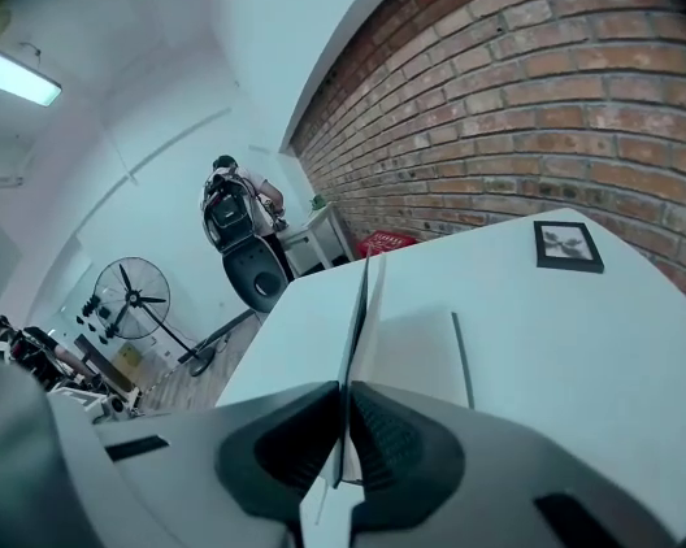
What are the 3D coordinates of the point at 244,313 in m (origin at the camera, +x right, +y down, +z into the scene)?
(-1.206, 0.474, 2.237)

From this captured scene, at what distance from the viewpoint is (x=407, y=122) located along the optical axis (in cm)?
61.5

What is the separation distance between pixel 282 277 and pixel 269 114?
4.544 feet

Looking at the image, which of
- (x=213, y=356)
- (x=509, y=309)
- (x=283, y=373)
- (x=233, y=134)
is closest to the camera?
(x=509, y=309)

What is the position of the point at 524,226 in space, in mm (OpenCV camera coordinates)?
(384, -108, 324)

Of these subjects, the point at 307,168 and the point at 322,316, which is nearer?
the point at 322,316

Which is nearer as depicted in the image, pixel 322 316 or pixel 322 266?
pixel 322 316

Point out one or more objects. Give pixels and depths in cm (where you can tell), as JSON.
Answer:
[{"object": "cover", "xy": [360, 301]}, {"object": "open page", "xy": [420, 344], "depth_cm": 23.9}]

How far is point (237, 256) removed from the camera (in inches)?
41.52

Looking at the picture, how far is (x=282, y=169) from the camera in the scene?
193.9cm

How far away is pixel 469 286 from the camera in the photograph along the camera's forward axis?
0.920 ft

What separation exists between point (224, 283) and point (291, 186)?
1327mm

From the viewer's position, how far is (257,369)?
1.104ft

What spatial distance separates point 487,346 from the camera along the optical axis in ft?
0.635

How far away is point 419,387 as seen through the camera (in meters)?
0.193

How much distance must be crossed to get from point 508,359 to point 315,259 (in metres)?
2.349

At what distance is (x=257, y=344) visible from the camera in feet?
1.322

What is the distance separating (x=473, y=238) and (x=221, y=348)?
8.153 feet
